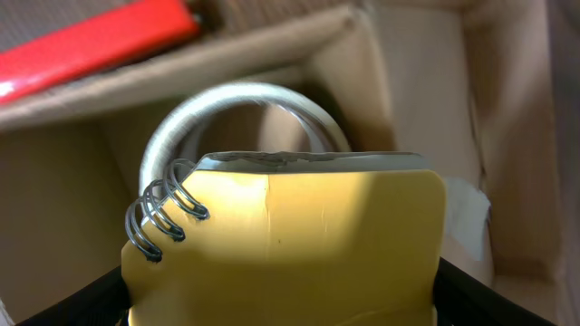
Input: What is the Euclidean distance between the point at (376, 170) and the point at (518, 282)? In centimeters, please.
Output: ~21.9 centimeters
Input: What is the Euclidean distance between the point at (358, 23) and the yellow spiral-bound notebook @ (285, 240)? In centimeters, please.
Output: ~7.1 centimeters
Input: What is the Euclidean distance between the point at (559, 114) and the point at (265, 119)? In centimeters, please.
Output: ~22.3 centimeters
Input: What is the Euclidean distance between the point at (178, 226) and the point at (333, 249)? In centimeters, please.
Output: ~3.7 centimeters
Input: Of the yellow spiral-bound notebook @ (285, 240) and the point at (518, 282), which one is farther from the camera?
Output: the point at (518, 282)
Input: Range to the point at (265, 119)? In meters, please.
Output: ~0.188 meters
